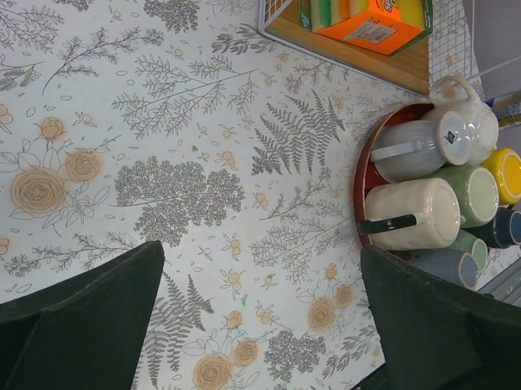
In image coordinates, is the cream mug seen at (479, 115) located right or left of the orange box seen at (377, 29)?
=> right
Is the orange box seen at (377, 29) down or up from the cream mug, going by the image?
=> up
